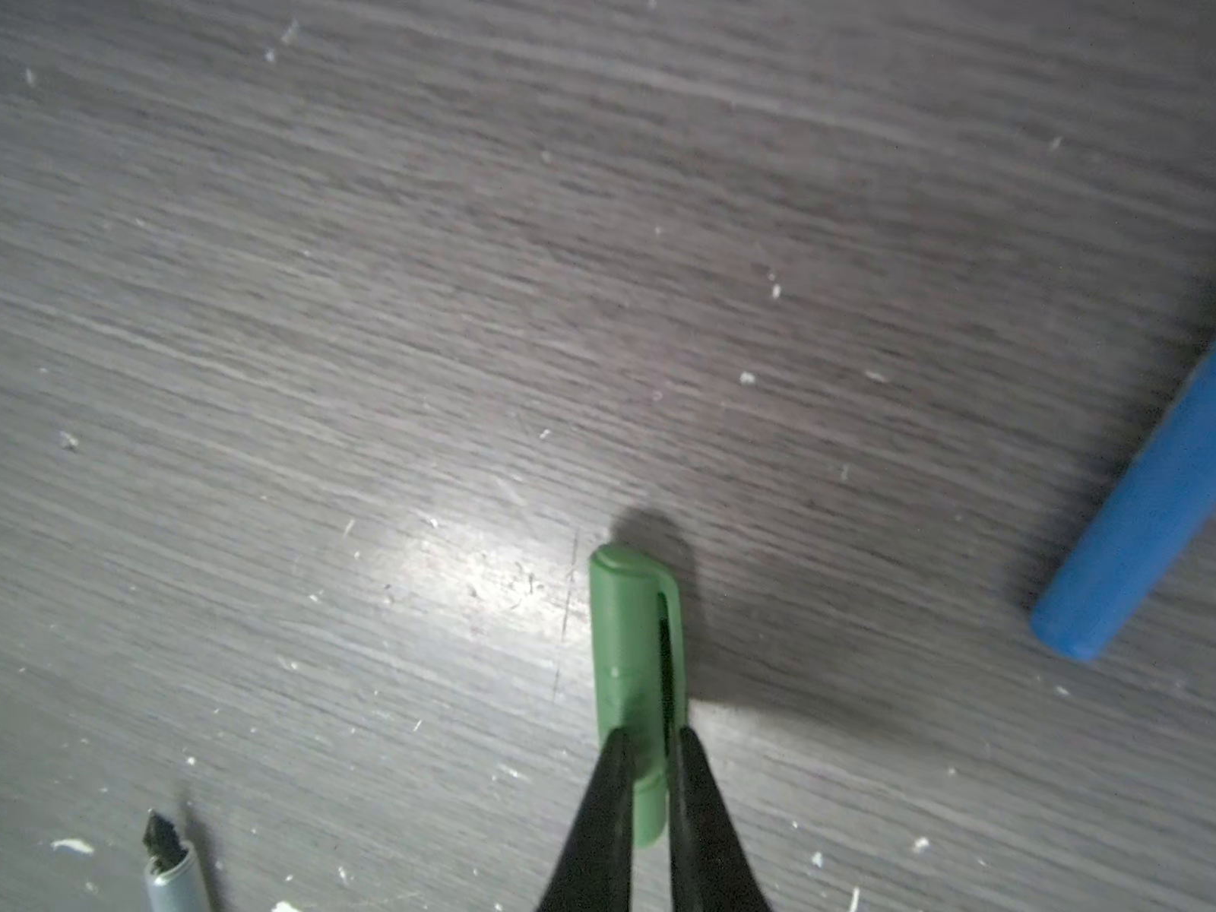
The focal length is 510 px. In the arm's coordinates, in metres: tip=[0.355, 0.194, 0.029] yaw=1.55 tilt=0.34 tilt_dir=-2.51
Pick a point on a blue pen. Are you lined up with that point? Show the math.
Blue pen: pixel (1166, 479)
Where the gripper would land: (654, 734)
Error right in the picture: about 0.077 m
Error up in the picture: about 0.051 m
Picture right, in the arm's axes = (cos(yaw), sin(yaw)) = (cos(1.55), sin(1.55)) = (0.021, 1.000)
Picture up, in the arm's axes = (-sin(yaw), cos(yaw)) = (-1.000, 0.021)
Move = error right * picture right + error up * picture up = 0.077 * (0.021, 1.000) + 0.051 * (-1.000, 0.021) = (-0.049, 0.078) m
Goal = tip + move = (0.355, 0.194) + (-0.049, 0.078) = (0.306, 0.272) m
Length of the move = sqrt((-0.049)^2 + 0.078^2) = 0.092 m
Lined up (within 0.02 m)? 0.092 >= 0.02, so no
